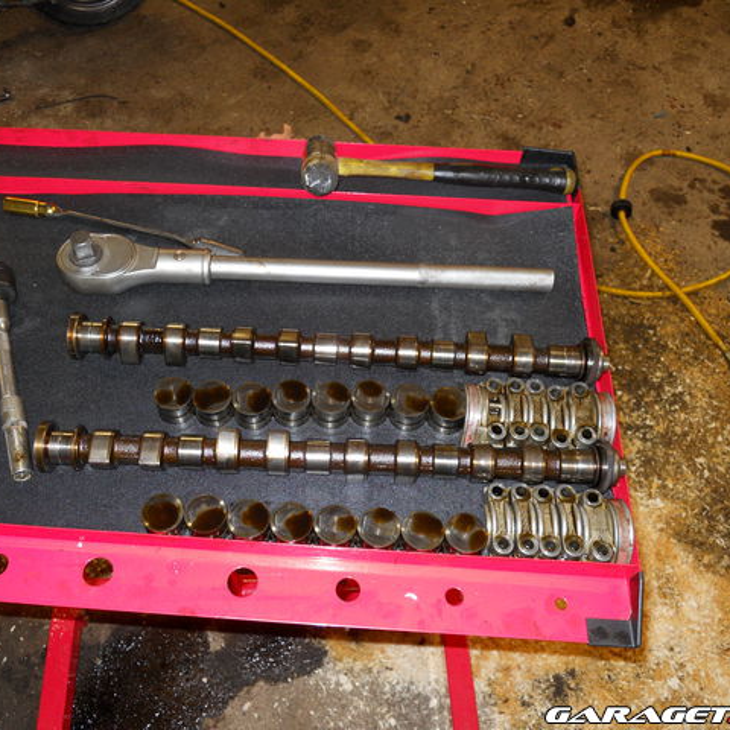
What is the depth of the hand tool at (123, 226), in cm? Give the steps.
Edges: (2, 202), (241, 250)
True size across the line of sight ≈ 22.0 cm
Size in the image = √((241 − 2)² + (250 − 202)²) = 244 px
Focal length ≈ 790 px
Distance = focal length × true size ÷ size in the image = 790 × 22.0 ÷ 244 = 71.2 cm
